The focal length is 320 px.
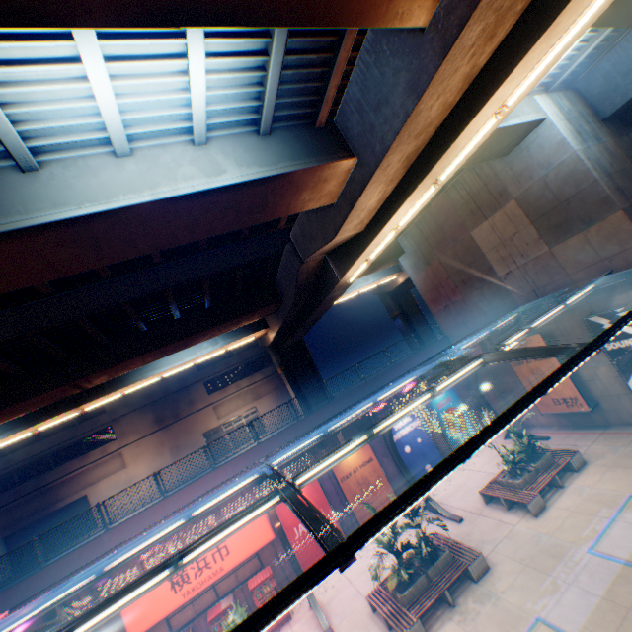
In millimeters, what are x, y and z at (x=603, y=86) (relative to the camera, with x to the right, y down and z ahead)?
(12938, -10319, 14203)

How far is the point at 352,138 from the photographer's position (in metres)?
9.14

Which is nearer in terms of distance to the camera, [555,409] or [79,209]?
[79,209]

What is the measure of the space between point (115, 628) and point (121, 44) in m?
19.8

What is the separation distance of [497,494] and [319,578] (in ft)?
44.5

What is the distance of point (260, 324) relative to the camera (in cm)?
2409

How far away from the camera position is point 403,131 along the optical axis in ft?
25.4

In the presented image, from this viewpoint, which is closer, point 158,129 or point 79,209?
point 79,209

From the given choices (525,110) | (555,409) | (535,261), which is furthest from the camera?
(555,409)

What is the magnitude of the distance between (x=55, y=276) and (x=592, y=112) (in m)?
22.3

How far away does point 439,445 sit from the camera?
19.9 metres

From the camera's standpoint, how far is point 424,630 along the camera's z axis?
10086 mm

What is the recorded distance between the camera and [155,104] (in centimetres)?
680

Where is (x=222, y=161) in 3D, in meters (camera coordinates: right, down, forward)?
(-2.33, -3.87, 7.91)

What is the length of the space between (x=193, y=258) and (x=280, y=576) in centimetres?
1590

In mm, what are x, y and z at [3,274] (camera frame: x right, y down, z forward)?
(-6804, -914, 6879)

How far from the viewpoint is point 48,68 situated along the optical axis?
5.30 m

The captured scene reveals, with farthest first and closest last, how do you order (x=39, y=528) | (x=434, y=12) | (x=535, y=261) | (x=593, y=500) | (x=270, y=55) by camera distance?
(x=39, y=528) → (x=535, y=261) → (x=593, y=500) → (x=270, y=55) → (x=434, y=12)

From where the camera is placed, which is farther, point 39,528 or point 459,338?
point 39,528

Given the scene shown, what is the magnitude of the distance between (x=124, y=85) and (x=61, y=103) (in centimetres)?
118

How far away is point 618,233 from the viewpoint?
1282 centimetres

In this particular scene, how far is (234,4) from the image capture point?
14.6 feet

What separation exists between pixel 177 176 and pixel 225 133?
6.18 feet
